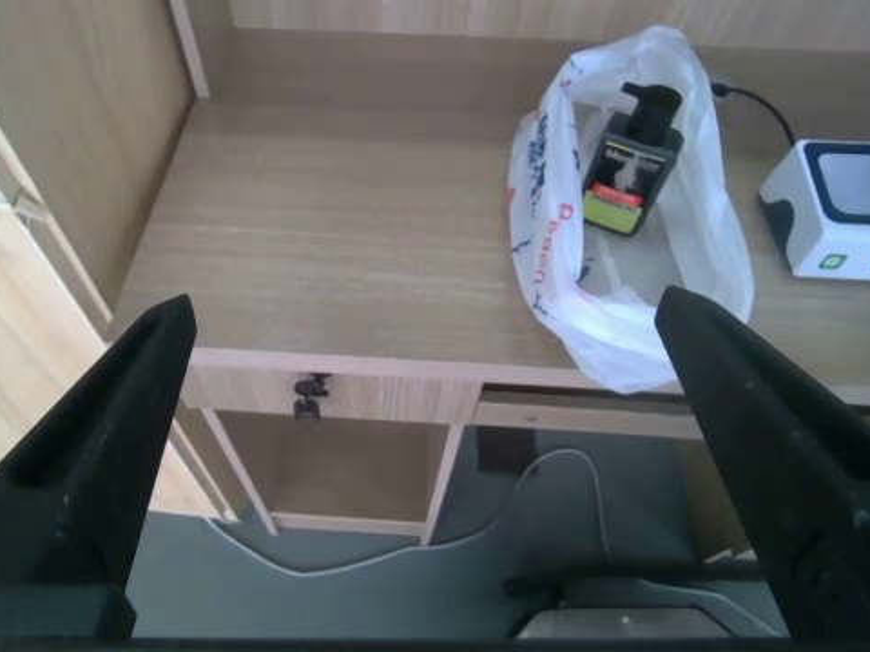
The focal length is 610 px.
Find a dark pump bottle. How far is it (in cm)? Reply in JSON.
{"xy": [640, 145], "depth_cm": 48.2}
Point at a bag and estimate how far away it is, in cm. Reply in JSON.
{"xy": [595, 274], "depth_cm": 53.3}
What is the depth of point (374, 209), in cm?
57.4
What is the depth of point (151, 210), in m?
0.571
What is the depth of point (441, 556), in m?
1.080
